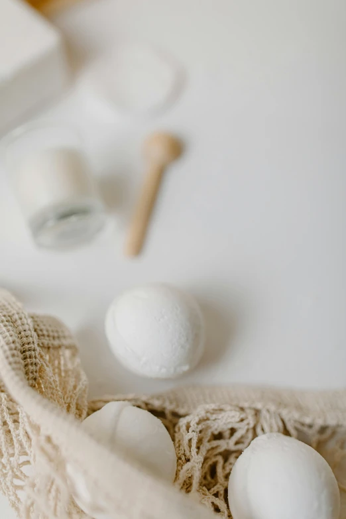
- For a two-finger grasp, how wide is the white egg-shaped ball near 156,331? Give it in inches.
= 2.5
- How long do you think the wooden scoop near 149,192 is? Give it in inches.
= 3.6
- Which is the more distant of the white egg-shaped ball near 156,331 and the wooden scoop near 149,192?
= wooden scoop
